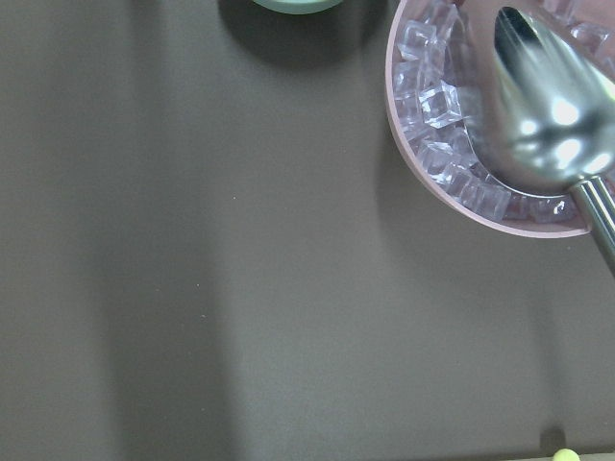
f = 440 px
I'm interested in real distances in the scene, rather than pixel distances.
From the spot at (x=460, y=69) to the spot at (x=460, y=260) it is 151 millimeters.
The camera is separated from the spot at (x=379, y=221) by 365 millimeters.
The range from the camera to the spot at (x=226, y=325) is 360 millimeters.
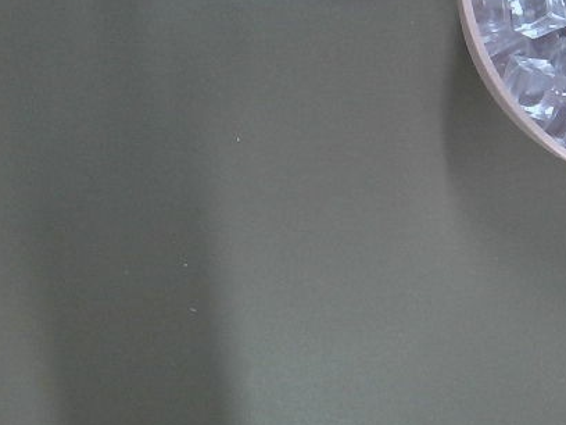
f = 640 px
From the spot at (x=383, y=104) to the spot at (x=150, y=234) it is 149 millimeters.
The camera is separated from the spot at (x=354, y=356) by 364 millimeters.
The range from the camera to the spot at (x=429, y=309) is 360 millimeters.
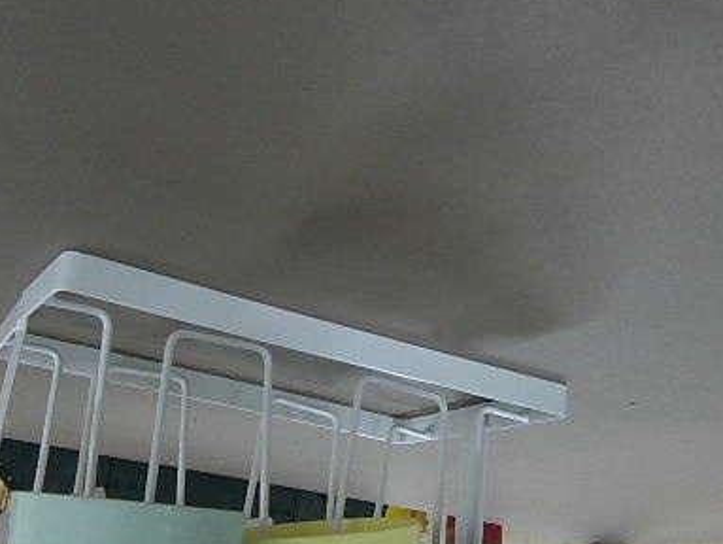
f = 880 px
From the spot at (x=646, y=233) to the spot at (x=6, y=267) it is 217 millimeters.
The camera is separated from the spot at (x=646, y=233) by 237 millimeters.
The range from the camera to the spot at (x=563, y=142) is 199 millimeters.
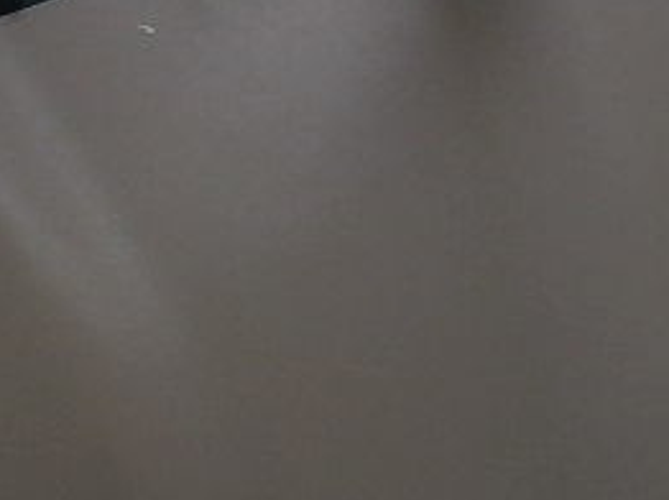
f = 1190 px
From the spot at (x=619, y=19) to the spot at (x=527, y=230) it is 148 millimeters.
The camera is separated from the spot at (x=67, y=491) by 497 millimeters.
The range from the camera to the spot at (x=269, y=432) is 519 millimeters.
